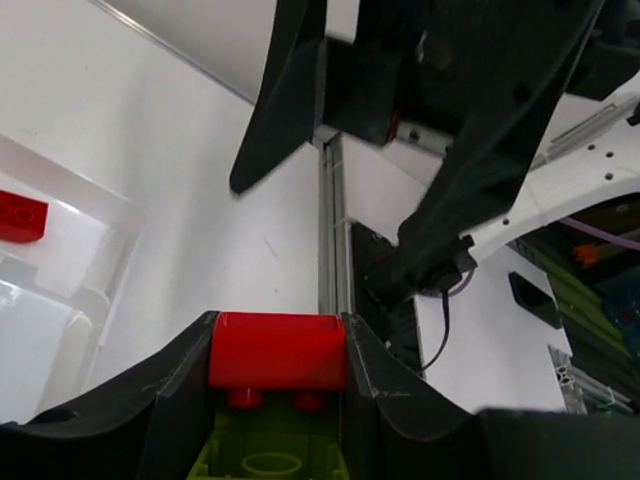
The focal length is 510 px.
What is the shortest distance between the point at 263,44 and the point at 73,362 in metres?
0.507

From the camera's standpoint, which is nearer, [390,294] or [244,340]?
[244,340]

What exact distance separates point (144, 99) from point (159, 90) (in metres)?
0.033

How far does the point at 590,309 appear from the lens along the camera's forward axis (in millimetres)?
4111

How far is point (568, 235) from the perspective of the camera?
475.4cm

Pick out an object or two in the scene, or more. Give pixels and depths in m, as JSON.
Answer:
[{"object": "stuck red brick", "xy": [278, 351], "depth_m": 0.116}]

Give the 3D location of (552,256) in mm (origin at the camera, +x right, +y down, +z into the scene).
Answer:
(1863, 134, 4138)

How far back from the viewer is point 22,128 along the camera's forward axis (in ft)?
1.434

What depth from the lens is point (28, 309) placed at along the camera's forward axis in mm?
355

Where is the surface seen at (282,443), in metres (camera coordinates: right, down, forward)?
(-0.009, 0.047, 0.114)

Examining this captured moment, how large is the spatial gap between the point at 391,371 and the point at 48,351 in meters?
0.333

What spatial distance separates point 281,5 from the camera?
0.234 metres

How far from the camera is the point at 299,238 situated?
0.619 meters

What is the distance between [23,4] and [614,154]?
61.1 cm

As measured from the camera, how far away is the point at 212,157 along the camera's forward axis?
591 mm

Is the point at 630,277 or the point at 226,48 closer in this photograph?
the point at 226,48

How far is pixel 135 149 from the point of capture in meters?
0.514

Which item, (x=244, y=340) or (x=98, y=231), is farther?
(x=98, y=231)
